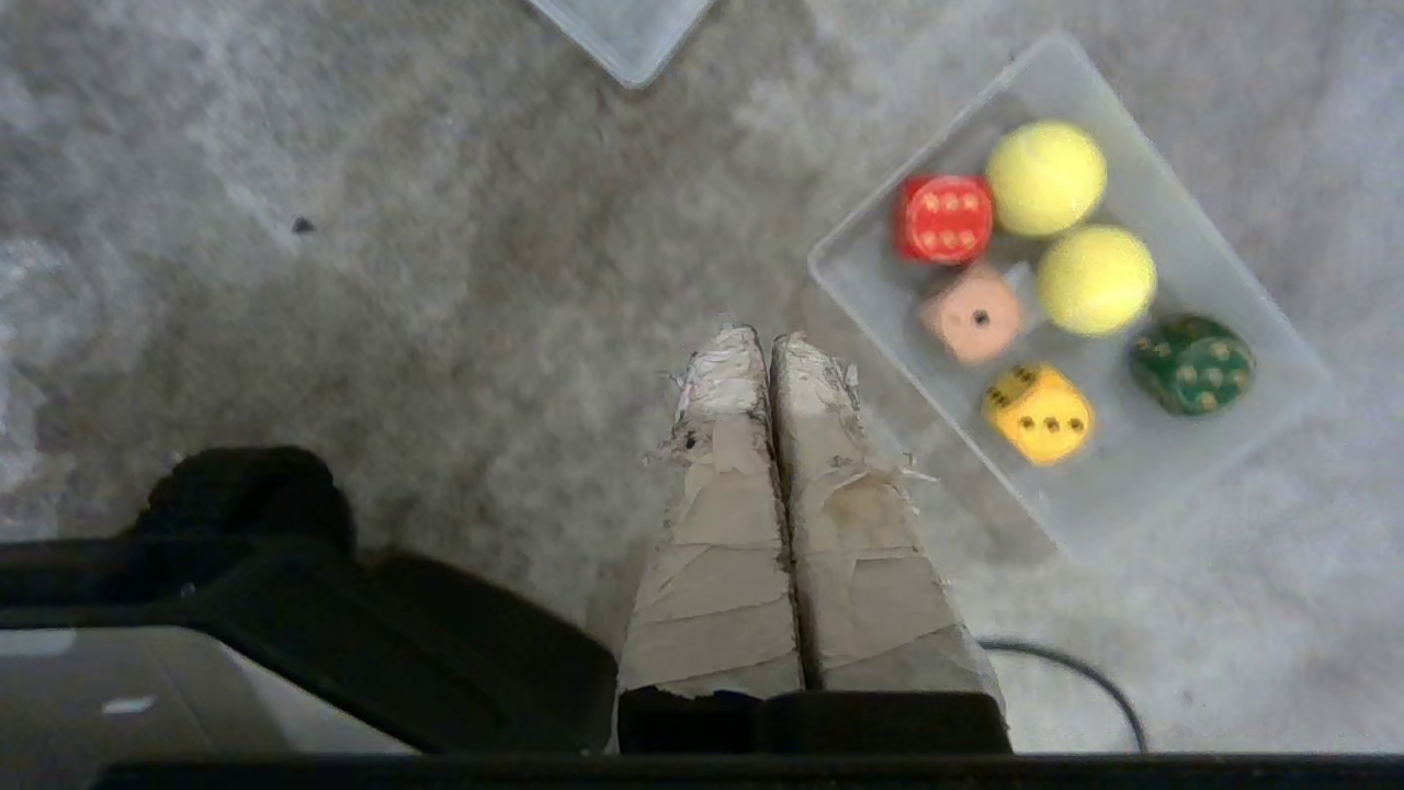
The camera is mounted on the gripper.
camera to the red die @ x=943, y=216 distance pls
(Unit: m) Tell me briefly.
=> The red die @ x=943, y=216 lies at roughly 0.401 m from the camera.
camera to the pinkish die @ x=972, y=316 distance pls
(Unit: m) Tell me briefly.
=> The pinkish die @ x=972, y=316 lies at roughly 0.414 m from the camera.
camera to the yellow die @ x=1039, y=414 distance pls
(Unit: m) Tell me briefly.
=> The yellow die @ x=1039, y=414 lies at roughly 0.426 m from the camera.
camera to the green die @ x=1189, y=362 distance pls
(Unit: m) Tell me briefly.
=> The green die @ x=1189, y=362 lies at roughly 0.416 m from the camera.
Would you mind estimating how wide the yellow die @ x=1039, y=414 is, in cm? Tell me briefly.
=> Edge to edge, the yellow die @ x=1039, y=414 spans 6.5 cm.
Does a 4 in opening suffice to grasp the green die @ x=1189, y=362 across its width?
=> Yes
